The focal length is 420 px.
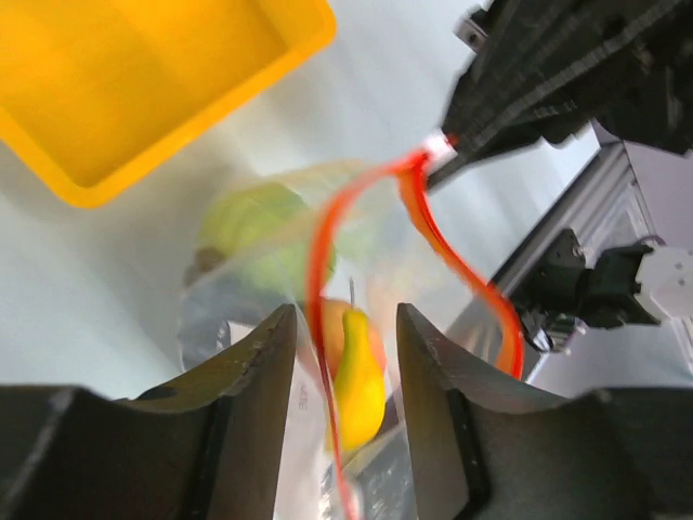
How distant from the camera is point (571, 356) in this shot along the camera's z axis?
2.024ft

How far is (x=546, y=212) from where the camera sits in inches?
23.26

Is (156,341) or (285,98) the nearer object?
(156,341)

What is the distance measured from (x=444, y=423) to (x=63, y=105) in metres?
0.339

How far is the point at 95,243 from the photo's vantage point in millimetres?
307

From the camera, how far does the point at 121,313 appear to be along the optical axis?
12.44 inches

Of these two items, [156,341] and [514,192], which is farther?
[514,192]

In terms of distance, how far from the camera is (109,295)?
0.312 m

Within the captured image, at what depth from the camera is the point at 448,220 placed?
1.606 ft

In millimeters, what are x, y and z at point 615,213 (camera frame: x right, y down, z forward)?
(430, -67, 672)

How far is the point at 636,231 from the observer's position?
27.84 inches

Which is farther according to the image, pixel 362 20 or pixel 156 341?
pixel 362 20

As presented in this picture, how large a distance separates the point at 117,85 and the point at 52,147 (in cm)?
6.6

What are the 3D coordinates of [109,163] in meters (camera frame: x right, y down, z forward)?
(-0.175, -0.069, 0.314)

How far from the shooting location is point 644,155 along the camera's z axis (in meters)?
0.675

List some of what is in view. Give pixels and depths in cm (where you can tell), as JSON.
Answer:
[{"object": "round green fruit", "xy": [259, 233]}, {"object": "yellow tray", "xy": [164, 65], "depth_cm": 33.4}, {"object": "banana", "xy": [357, 386]}, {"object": "red zipper", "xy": [311, 265]}]

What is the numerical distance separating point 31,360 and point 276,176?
9.00 inches

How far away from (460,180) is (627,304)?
0.743 feet
